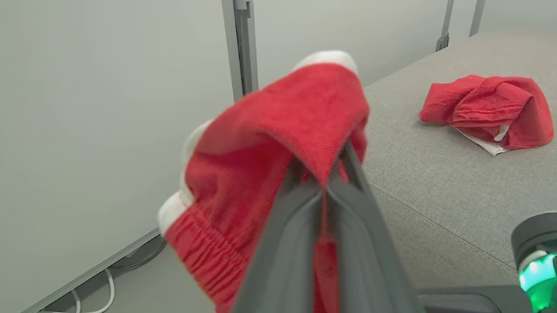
Which lies at a shorter distance from the camera: pixel (461, 62) or pixel (404, 107)?
Options: pixel (461, 62) | pixel (404, 107)
pixel (404, 107)
So is pixel (268, 61) further from the camera than 66 inches, would you say?
Options: Yes | No
No
Quick one: depth of pixel (269, 53)?
Options: 61.9 inches | 8.0 inches | 15.9 inches | 31.3 inches
31.3 inches
I'm wondering how far pixel (268, 61) is from pixel (171, 77).
Options: 33.7 inches | 9.3 inches | 21.9 inches | 14.3 inches
9.3 inches
